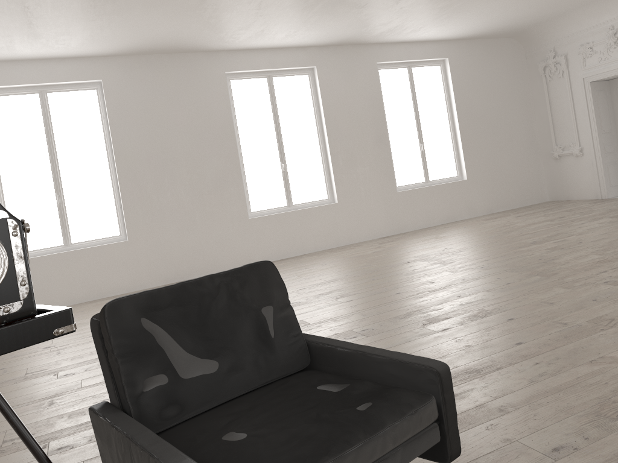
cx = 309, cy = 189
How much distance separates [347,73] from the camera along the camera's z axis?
10.4 meters

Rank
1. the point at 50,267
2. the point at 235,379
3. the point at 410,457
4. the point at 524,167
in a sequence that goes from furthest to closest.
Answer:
the point at 524,167, the point at 50,267, the point at 235,379, the point at 410,457

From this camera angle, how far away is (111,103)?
861 centimetres

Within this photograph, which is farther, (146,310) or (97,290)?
(97,290)

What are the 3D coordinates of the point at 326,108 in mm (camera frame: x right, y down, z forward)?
(327, -1524, 10147)

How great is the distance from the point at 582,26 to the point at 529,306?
860 cm

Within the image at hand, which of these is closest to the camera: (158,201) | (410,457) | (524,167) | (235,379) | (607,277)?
(410,457)

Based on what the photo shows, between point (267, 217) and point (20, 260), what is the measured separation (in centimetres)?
798

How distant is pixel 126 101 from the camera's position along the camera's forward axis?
8707 millimetres

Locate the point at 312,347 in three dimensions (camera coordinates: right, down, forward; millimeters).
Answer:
(15, 704, 2364)

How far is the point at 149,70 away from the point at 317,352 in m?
7.57

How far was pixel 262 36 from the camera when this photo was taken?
8893 mm

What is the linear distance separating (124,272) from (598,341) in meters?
7.07

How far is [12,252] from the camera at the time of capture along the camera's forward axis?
62.0 inches

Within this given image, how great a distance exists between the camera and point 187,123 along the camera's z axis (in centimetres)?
909

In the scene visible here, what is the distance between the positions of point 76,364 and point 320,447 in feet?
13.0

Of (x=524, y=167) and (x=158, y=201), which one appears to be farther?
(x=524, y=167)

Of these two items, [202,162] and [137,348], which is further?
[202,162]

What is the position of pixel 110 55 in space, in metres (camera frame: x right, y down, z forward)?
(-3.21, -2.15, 8.61)

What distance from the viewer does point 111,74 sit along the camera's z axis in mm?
8642

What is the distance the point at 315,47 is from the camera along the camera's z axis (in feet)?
33.2

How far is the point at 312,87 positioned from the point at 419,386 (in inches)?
343

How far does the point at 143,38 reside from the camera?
26.3 feet
